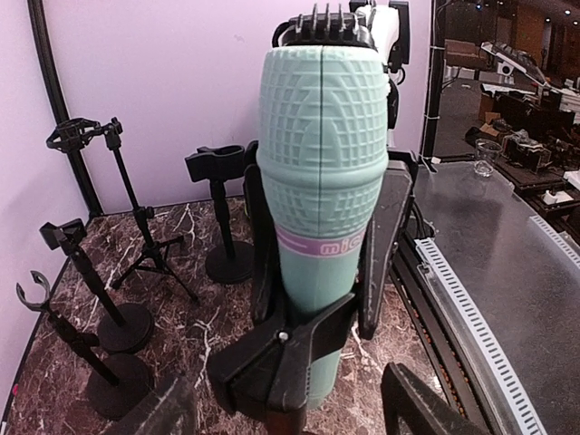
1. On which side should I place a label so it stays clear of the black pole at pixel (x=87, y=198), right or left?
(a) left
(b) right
b
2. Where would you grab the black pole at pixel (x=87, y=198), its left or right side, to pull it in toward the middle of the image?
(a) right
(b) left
a
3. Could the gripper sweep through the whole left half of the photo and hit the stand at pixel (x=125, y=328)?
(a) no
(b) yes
b
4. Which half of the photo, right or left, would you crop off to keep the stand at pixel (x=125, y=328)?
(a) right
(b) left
a
